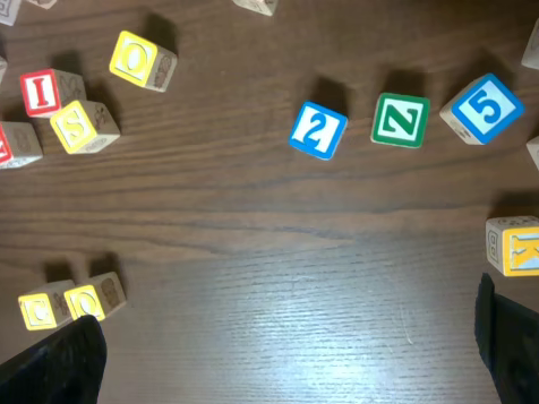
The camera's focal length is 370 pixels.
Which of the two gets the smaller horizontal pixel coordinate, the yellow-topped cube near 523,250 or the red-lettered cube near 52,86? The red-lettered cube.
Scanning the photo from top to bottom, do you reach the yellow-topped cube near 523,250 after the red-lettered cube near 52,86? Yes.
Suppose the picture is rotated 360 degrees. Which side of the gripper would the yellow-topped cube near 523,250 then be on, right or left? Right.
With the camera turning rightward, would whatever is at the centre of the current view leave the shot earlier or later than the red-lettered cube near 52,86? Later.
